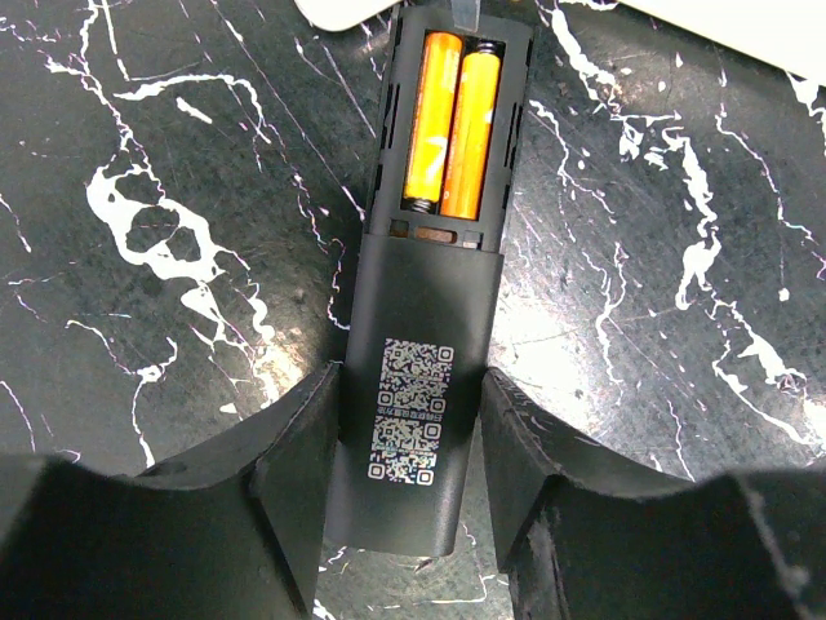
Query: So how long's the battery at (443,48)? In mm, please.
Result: 46
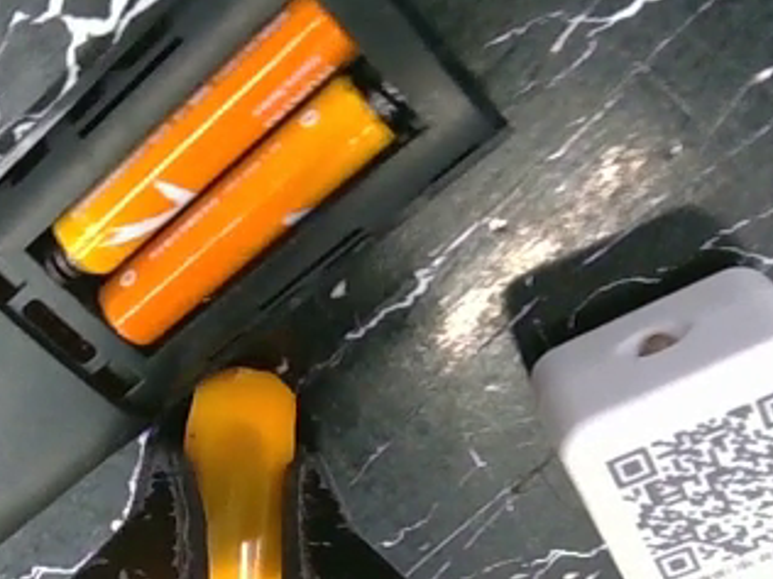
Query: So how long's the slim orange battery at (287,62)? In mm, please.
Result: 43
